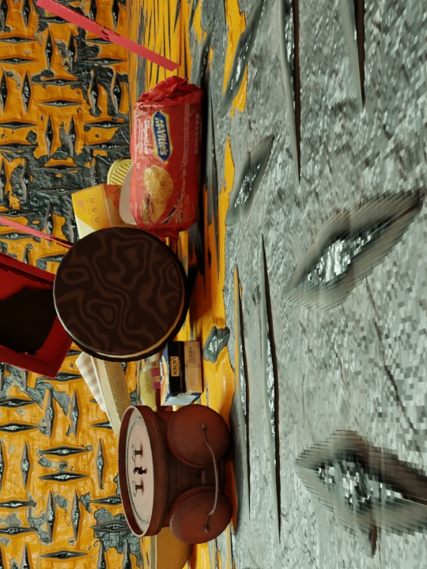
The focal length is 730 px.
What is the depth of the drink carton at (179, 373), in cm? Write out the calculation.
Endpoints: (180, 341), (182, 406)
Real span ~ 7.9 cm
Span in the image = sqrt((182 - 180)**2 + (406 - 341)**2) = 65 px
Depth = focal length * real span / span in the image = 730 * 7.9 / 65 = 88.7 cm
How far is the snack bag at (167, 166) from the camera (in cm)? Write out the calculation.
Endpoints: (171, 76), (163, 237)
Real span ~ 17.7 cm
Span in the image = sqrt((171 - 163)**2 + (237 - 76)**2) = 161 px
Depth = focal length * real span / span in the image = 730 * 17.7 / 161 = 80.3 cm
